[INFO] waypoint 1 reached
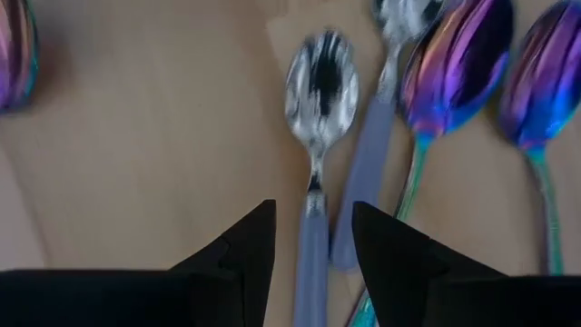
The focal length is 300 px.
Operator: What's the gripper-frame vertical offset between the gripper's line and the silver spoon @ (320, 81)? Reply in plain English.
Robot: Nudge it 1.8 inches up.
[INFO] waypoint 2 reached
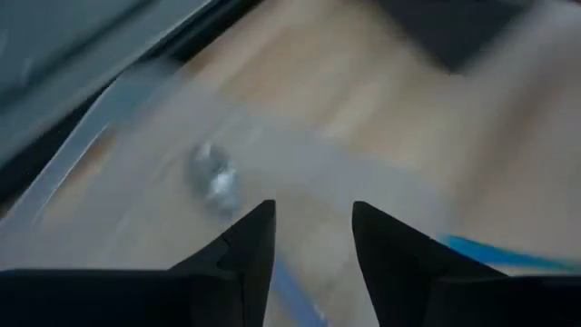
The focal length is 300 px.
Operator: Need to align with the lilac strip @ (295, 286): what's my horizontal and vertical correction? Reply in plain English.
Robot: Needs 0.3 inches left and 3.5 inches down to point at the lilac strip @ (295, 286).
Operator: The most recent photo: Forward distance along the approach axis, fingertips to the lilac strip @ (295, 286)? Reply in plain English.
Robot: Approx. 2.4 inches.
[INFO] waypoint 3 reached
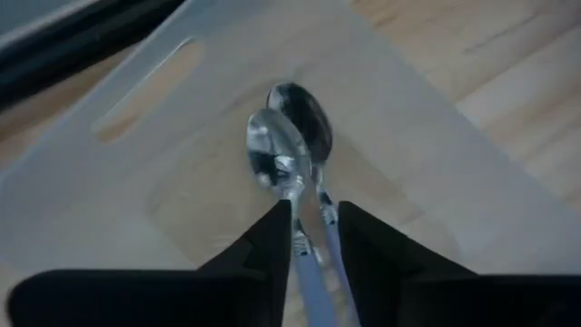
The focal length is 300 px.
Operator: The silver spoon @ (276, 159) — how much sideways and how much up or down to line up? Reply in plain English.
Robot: Roughly 0.7 inches left and 0.4 inches up.
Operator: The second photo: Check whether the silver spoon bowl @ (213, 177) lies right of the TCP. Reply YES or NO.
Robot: NO.
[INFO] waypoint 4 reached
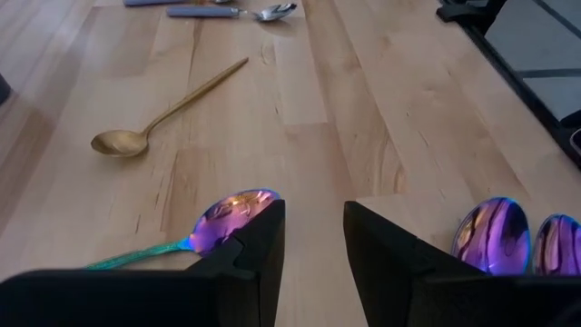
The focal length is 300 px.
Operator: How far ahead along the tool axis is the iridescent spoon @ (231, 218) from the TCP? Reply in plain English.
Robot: 2.5 inches forward.
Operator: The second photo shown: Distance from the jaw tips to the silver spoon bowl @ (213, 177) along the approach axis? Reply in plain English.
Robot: I'd say 4.1 inches.
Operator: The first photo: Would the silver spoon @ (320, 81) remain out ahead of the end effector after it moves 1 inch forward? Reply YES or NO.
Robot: YES.
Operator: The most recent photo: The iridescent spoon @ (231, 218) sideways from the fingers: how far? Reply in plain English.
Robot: 1.9 inches left, roughly.
